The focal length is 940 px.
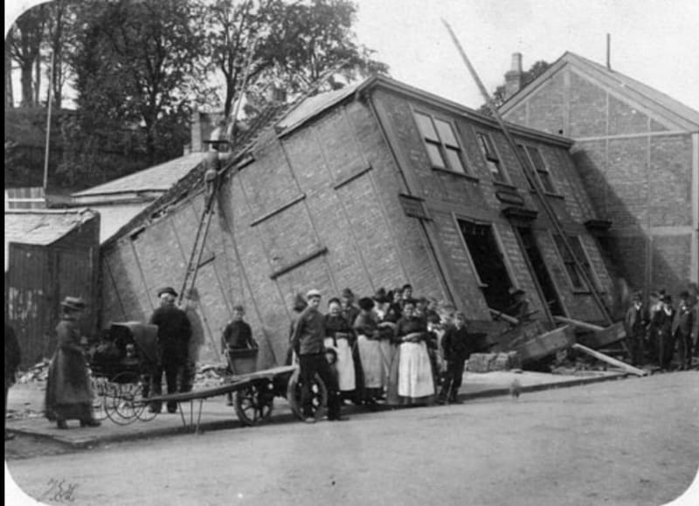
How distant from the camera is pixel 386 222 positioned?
18.8 metres

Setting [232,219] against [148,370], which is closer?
[148,370]

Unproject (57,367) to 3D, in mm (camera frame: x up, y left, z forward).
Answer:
(-1342, 3427, 11070)

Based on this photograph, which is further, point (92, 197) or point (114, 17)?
point (92, 197)

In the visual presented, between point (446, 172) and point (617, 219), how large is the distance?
4.68m

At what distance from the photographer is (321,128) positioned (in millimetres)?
19469

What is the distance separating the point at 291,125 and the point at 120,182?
367cm

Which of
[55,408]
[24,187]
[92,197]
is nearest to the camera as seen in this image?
[55,408]

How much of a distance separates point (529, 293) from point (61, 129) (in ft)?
38.7

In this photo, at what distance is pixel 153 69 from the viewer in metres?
12.2

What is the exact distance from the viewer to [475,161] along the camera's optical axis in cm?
2183

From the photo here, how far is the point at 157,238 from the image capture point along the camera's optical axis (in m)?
19.7

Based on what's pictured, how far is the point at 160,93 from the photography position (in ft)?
40.8

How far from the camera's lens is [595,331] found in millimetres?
20438

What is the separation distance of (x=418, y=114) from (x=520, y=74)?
6916 millimetres

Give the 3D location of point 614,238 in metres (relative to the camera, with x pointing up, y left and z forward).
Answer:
(0.35, -6.26, 22.28)

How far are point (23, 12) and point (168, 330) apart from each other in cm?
510

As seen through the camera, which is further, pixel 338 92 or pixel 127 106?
pixel 338 92

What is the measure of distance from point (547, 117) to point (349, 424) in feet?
52.2

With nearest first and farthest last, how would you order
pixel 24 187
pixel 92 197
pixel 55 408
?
pixel 55 408 → pixel 24 187 → pixel 92 197

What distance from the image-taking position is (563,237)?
23.1m

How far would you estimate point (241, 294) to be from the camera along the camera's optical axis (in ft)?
64.6

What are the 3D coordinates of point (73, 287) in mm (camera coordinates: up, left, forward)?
(-632, 5114, 17516)
